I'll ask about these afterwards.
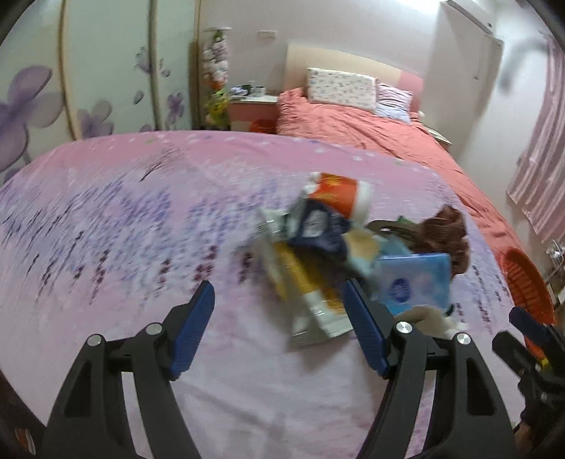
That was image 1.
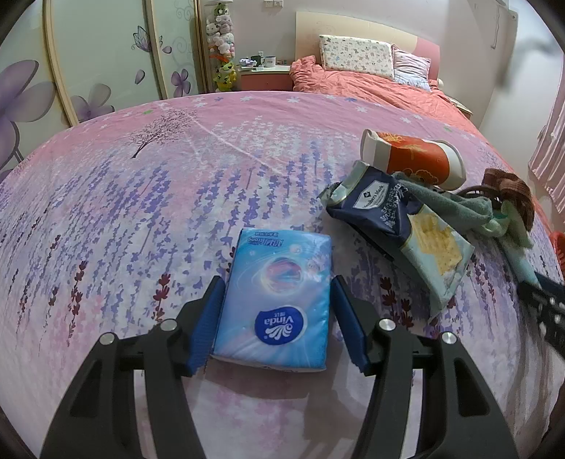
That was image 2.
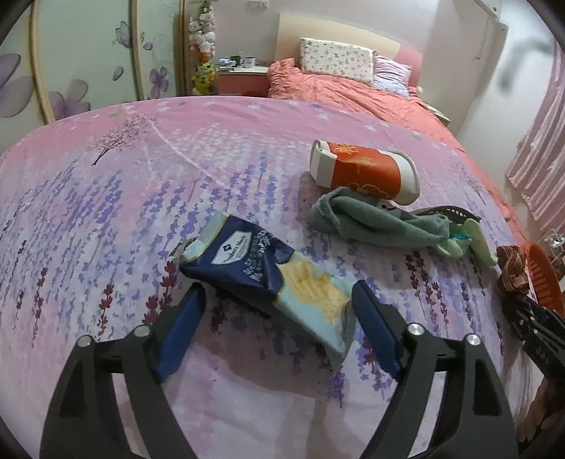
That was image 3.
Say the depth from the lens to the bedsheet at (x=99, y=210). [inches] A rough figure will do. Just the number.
6
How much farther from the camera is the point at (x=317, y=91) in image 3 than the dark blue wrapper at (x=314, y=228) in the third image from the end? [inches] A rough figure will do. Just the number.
38
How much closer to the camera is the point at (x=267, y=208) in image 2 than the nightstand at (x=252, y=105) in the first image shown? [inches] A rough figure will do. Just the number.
61
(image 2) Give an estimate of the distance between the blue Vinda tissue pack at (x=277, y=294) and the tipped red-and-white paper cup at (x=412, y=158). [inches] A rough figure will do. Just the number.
6
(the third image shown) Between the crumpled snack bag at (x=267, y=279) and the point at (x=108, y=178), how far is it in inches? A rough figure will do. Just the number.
8
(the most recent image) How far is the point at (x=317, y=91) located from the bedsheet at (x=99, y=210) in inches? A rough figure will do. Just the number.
54
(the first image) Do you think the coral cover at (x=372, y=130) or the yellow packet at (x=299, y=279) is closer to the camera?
yellow packet
